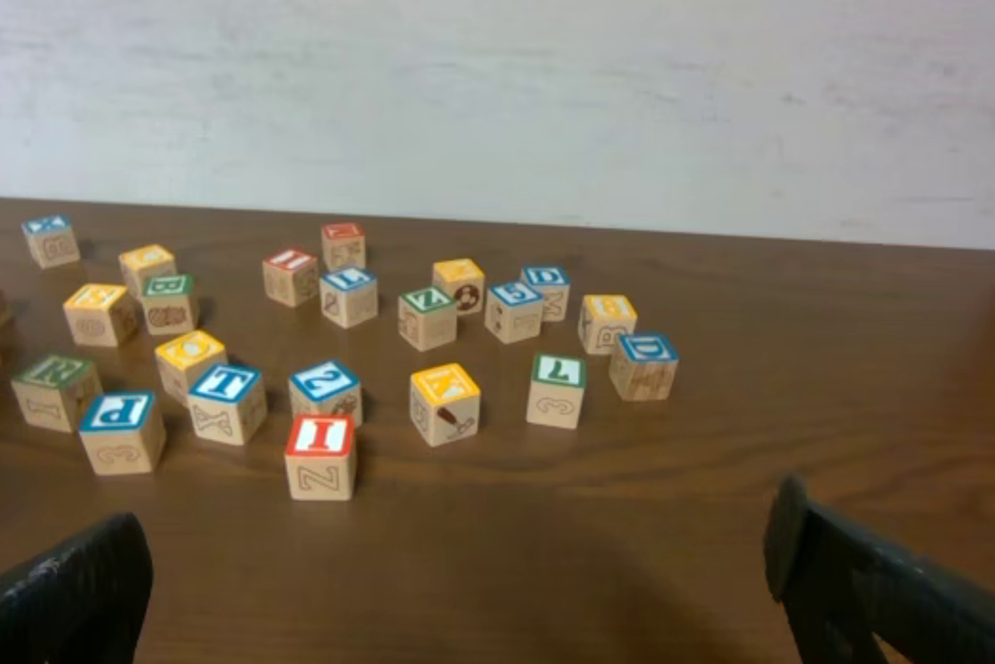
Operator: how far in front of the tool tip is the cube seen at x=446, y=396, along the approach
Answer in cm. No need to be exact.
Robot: 21 cm
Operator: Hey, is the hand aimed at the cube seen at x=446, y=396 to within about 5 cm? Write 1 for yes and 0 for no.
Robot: 0
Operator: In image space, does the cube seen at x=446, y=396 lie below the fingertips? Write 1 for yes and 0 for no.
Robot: 0
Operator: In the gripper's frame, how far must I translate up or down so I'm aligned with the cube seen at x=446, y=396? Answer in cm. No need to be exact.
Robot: down: 9 cm
